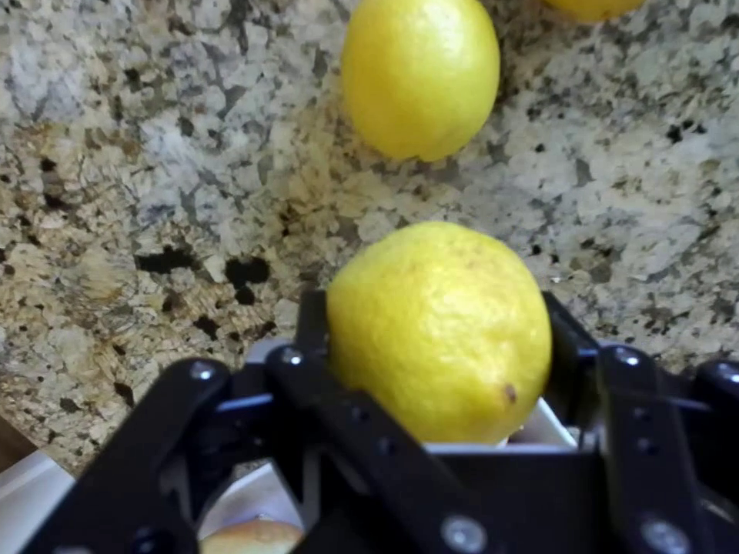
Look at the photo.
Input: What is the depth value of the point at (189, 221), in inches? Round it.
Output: 11
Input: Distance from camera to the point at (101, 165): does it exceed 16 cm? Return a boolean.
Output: True
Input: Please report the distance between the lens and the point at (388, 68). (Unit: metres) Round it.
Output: 0.19
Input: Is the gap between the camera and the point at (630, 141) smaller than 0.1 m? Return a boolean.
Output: False
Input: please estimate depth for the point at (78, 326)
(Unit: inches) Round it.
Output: 11
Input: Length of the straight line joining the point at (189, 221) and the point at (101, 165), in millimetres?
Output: 48
